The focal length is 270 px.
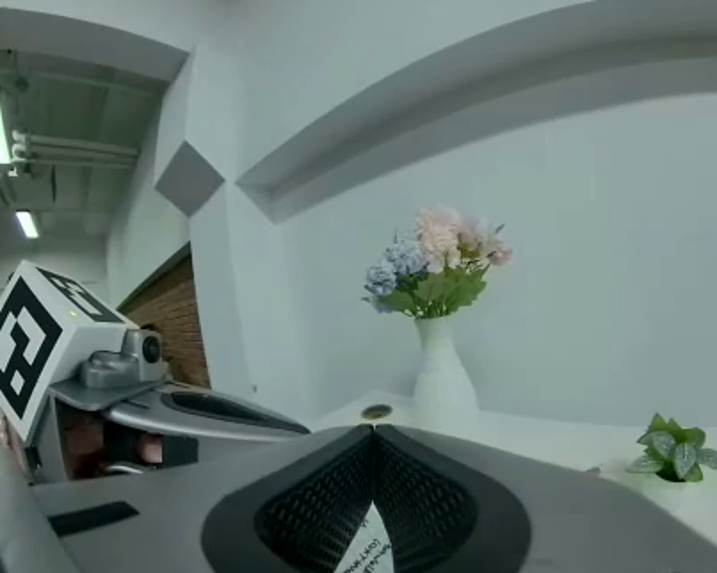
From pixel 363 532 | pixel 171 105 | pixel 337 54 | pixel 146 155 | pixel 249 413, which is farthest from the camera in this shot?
pixel 146 155

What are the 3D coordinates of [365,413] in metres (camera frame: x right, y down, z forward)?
(0.012, 0.264, 0.525)

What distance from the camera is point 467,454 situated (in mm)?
75

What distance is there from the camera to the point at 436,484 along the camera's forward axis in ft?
0.22

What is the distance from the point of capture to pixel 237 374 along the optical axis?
0.88 meters

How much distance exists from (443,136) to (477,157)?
0.10m

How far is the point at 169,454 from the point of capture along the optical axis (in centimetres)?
9.9

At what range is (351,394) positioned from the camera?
814 mm

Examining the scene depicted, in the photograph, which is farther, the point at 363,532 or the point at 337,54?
the point at 337,54

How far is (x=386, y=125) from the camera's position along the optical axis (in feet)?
2.21

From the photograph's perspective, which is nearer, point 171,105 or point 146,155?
point 171,105

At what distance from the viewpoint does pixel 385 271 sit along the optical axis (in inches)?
12.13

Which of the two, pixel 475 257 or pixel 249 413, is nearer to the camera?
pixel 249 413

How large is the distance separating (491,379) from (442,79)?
2.328ft

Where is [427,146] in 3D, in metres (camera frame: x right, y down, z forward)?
(0.168, -0.349, 0.613)

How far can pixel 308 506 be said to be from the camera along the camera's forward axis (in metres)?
0.07

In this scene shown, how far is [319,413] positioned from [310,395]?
0.07 m

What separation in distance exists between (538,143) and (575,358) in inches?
18.33

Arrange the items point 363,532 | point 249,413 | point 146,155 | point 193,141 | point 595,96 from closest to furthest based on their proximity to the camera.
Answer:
point 249,413
point 363,532
point 595,96
point 193,141
point 146,155

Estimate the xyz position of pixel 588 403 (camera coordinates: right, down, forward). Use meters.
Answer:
(0.489, 0.250, 0.432)

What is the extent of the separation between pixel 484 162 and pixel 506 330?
37.9 cm

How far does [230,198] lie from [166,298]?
153.7cm

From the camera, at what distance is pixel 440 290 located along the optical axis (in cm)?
33.0
